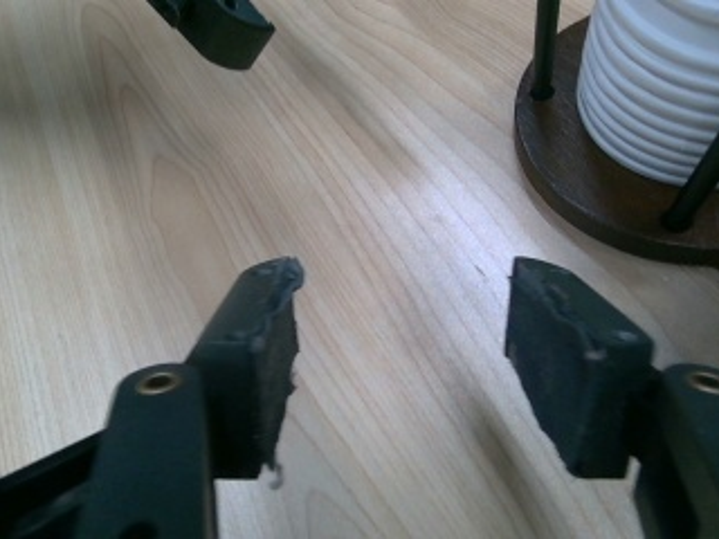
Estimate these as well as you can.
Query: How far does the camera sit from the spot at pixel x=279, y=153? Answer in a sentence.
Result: The camera is separated from the spot at pixel x=279, y=153 by 20.4 cm.
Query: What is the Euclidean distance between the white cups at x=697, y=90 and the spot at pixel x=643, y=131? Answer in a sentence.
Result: The distance separating the white cups at x=697, y=90 and the spot at pixel x=643, y=131 is roughly 2.1 cm.
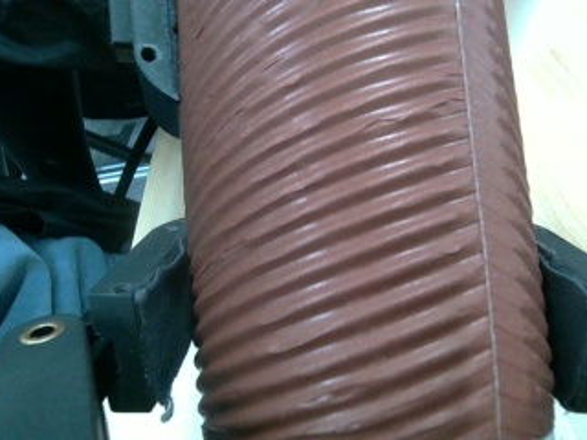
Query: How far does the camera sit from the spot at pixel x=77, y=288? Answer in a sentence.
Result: The camera is separated from the spot at pixel x=77, y=288 by 25.5 cm.
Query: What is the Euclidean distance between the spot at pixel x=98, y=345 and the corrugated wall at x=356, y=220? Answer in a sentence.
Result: The distance separating the spot at pixel x=98, y=345 and the corrugated wall at x=356, y=220 is roughly 4.7 cm.
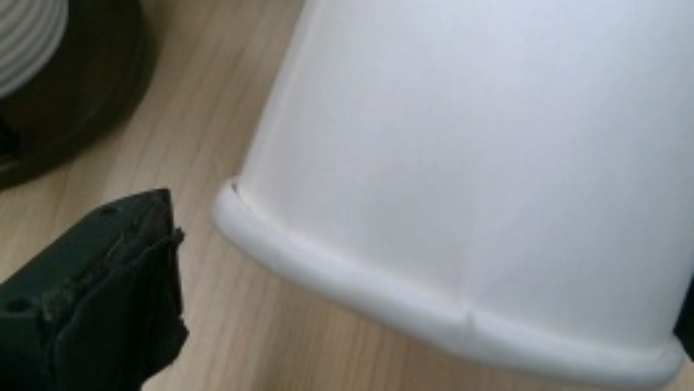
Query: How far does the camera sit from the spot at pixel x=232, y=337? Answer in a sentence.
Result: The camera is separated from the spot at pixel x=232, y=337 by 16.2 cm.
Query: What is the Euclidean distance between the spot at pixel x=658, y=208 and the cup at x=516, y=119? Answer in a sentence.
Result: The distance separating the spot at pixel x=658, y=208 and the cup at x=516, y=119 is roughly 2.1 cm.
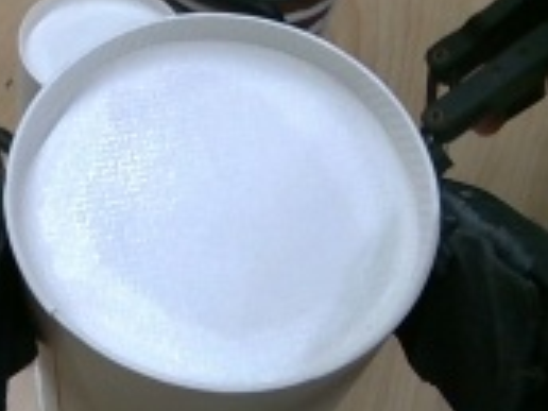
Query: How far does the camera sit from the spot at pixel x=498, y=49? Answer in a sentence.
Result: The camera is separated from the spot at pixel x=498, y=49 by 26.6 cm.
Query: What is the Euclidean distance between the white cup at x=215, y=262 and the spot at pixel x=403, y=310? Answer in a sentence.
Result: The distance separating the white cup at x=215, y=262 and the spot at pixel x=403, y=310 is roughly 2.1 cm.
